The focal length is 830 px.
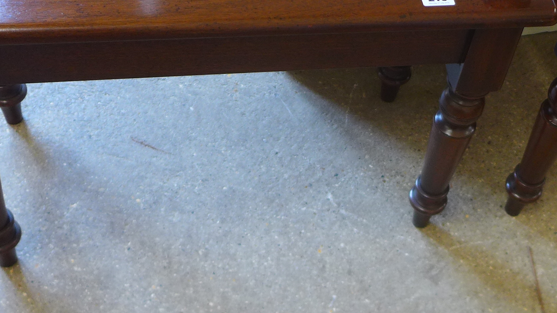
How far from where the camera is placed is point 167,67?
1.06m

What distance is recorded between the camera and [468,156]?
1616 mm

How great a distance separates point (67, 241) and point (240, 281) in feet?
0.99

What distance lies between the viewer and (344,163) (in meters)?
1.60

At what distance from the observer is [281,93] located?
1706 millimetres

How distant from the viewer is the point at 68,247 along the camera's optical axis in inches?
58.6

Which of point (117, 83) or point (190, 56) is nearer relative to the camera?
point (190, 56)

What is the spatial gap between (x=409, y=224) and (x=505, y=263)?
0.61ft

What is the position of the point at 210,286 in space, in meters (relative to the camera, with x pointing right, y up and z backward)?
(-0.11, -0.22, -1.44)

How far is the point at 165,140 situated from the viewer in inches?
64.1

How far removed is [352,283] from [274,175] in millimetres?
266

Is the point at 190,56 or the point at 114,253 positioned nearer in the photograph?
the point at 190,56

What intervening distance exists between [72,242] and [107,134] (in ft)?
0.78

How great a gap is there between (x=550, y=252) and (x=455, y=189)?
21 cm

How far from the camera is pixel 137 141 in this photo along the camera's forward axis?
1.63 metres

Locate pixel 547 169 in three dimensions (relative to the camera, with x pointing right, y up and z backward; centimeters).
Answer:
(46, -2, -137)

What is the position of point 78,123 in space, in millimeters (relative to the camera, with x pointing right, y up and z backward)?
(-373, 64, -1653)

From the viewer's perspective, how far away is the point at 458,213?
60.3 inches

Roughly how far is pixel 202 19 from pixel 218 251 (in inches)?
23.9

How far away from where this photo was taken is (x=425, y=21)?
980mm

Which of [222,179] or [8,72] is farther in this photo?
[222,179]
